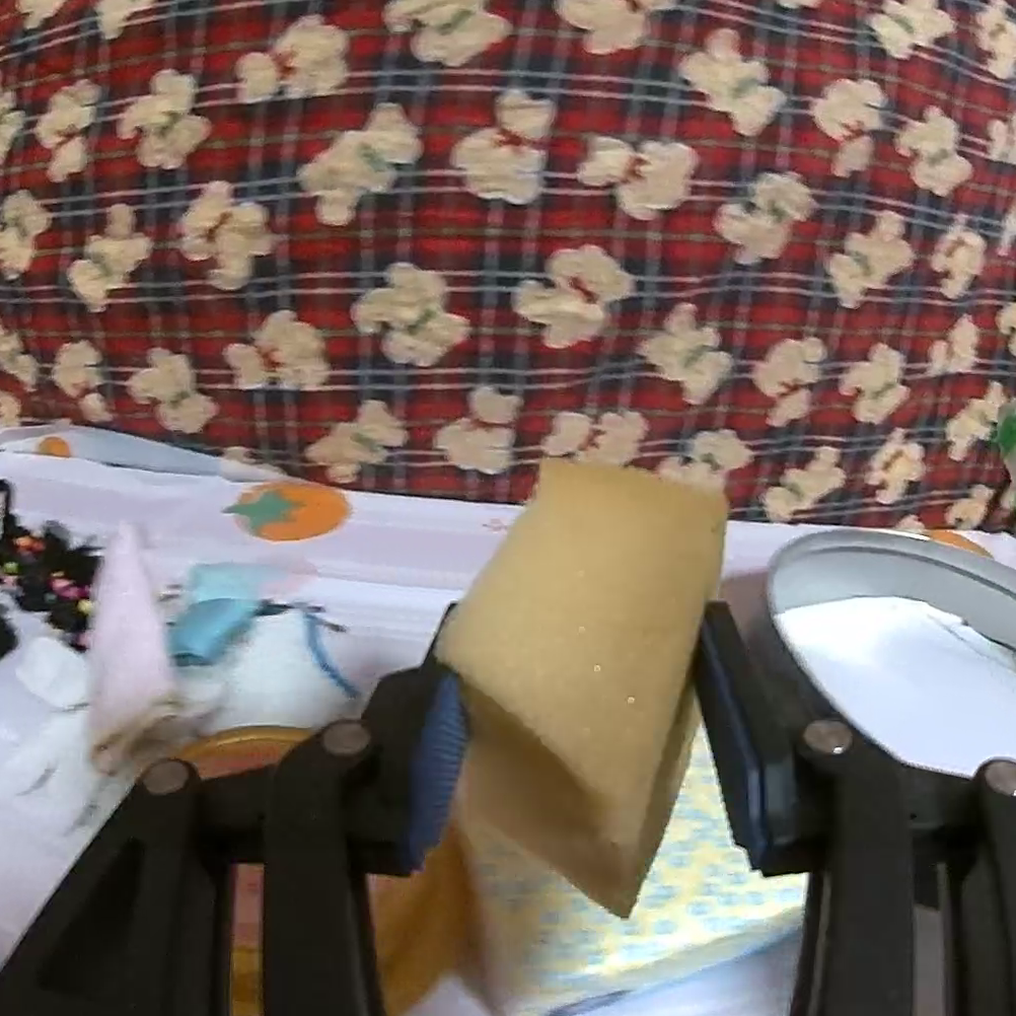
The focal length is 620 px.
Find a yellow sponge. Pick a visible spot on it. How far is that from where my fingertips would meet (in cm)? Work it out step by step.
Where the fingertips would meet: at (586, 626), depth: about 13.1 cm
Yellow sponge: at (567, 642), depth: about 10.2 cm
Ahead = object depth - fingertip depth = 10.2 - 13.1 = -2.9 cm
Right of the fingertips: about -0.3 cm
Down from the fingertips: about -0.5 cm
Straight-line distance = sqrt(ahead^2 + right^2 + down^2) = sqrt((-2.9)^2 + (-0.3)^2 + (-0.5)^2) = 3.0 cm
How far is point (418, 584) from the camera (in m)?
0.37
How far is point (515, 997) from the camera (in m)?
0.12
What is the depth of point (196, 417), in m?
0.41
